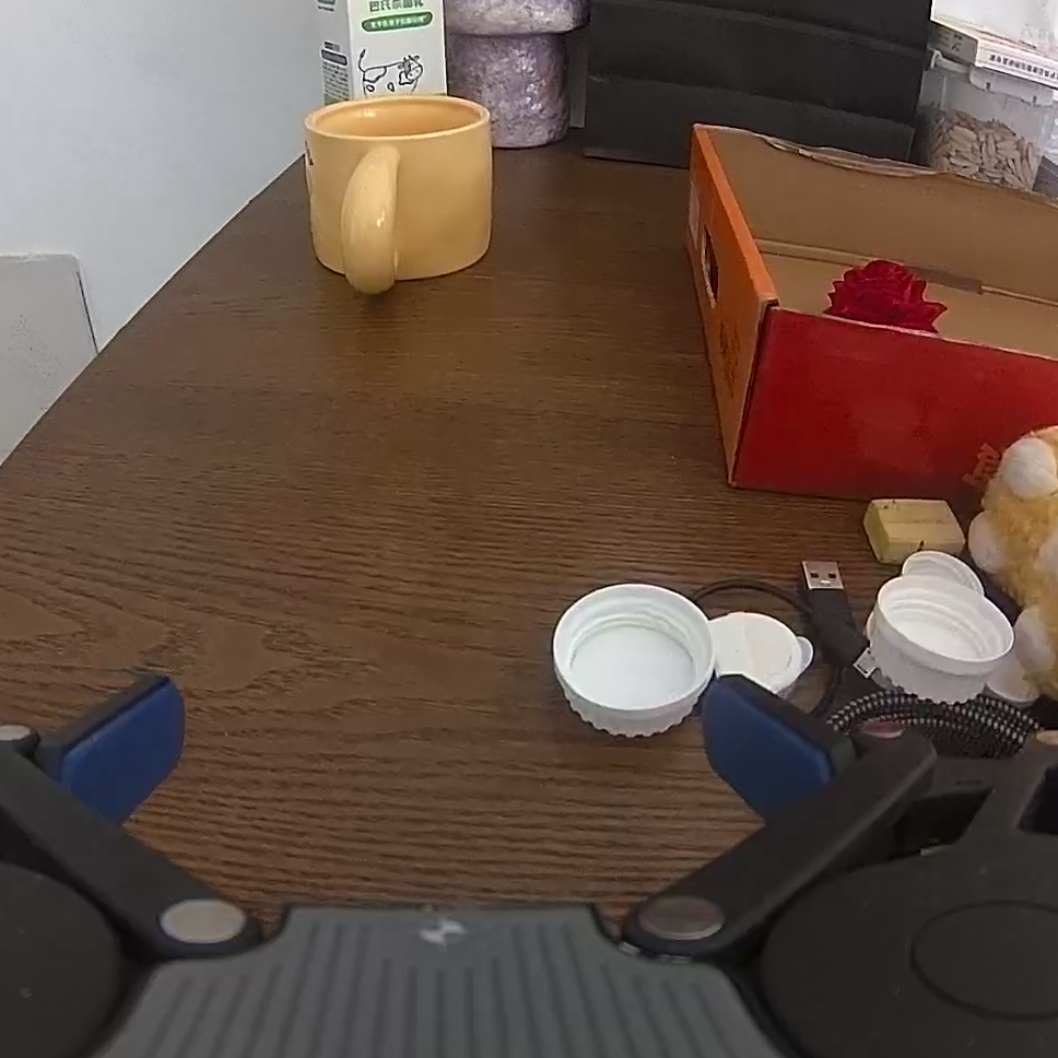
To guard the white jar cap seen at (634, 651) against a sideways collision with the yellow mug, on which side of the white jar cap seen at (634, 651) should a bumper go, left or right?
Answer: left
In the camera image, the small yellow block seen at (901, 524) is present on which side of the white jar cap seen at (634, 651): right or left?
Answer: right
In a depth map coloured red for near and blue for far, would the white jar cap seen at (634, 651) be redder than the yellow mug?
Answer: yes
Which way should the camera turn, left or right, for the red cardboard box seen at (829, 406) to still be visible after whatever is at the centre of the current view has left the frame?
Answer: right
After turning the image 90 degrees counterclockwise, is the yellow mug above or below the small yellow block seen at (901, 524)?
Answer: below
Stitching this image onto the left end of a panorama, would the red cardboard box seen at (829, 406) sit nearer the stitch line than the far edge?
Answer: yes
